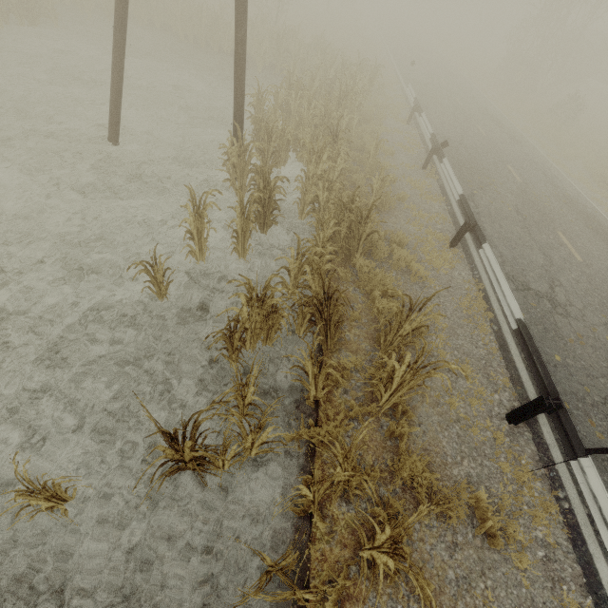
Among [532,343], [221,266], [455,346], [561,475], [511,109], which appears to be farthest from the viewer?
[511,109]

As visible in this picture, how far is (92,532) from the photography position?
367cm

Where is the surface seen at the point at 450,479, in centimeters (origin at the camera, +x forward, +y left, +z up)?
(459, -222, -265)

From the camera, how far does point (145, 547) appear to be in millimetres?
3678

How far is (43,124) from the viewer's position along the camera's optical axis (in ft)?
30.0

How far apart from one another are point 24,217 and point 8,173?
1.90 meters

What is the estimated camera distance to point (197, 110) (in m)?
11.9

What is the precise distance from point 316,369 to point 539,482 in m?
4.00

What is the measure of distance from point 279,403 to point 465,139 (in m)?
16.1

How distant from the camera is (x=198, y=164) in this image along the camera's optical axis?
9453mm

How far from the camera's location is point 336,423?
14.4 ft

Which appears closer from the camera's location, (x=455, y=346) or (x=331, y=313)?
(x=331, y=313)

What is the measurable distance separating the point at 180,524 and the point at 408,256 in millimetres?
6622

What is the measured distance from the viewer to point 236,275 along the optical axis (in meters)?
6.77

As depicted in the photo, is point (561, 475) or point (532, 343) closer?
point (561, 475)

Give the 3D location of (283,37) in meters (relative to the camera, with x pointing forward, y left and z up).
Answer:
(15.98, 1.07, 14.00)

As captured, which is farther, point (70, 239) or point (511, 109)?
point (511, 109)

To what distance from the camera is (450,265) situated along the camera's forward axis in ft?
26.4

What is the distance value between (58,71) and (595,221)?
21.3m

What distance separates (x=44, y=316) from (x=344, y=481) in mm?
5639

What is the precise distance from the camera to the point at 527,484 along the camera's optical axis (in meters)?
4.66

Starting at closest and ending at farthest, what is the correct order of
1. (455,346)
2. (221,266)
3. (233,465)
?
(233,465) < (455,346) < (221,266)
